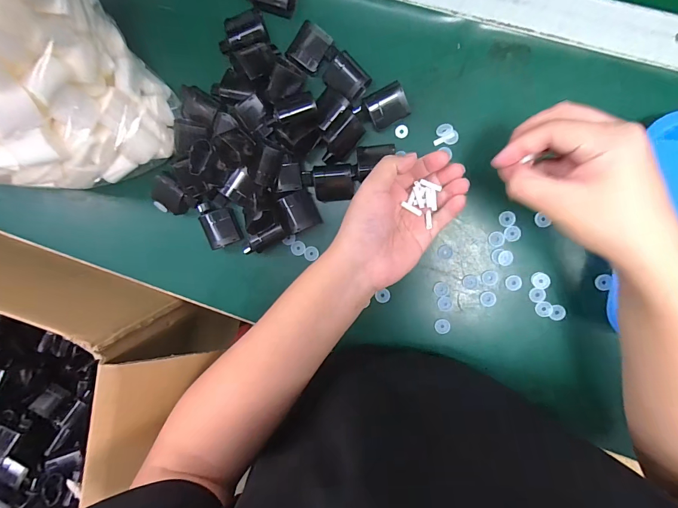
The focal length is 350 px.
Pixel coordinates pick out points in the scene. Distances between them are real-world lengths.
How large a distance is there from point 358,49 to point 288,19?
87mm

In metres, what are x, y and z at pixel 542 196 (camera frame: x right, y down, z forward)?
(0.150, -0.042, 0.256)

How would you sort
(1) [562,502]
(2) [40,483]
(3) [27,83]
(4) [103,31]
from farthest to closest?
(2) [40,483]
(4) [103,31]
(3) [27,83]
(1) [562,502]

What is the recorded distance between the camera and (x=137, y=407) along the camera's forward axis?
13.20 inches

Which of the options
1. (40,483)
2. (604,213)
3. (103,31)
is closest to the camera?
(604,213)

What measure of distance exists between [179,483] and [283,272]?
0.222 m

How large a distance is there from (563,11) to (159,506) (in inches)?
21.96

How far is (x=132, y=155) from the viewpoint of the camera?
0.373 meters

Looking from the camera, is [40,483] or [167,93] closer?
[167,93]

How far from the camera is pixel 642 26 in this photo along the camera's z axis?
1.126ft

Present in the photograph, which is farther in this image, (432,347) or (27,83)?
(432,347)

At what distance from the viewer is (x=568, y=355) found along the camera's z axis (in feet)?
1.265

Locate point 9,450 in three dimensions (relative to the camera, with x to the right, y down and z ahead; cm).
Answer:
(-45.6, 27.2, 48.3)

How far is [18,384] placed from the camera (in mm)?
516

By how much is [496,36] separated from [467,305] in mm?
288

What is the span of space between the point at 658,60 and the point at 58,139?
573 mm

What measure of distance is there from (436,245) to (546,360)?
174 mm

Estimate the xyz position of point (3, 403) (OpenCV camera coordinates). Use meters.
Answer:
(-0.482, 0.215, 0.502)

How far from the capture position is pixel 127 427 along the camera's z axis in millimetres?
334

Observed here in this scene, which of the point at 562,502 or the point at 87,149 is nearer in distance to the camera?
the point at 562,502

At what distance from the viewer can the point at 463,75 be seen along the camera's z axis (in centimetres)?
37.6

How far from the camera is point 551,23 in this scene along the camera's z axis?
0.356m

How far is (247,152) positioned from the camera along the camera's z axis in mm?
400
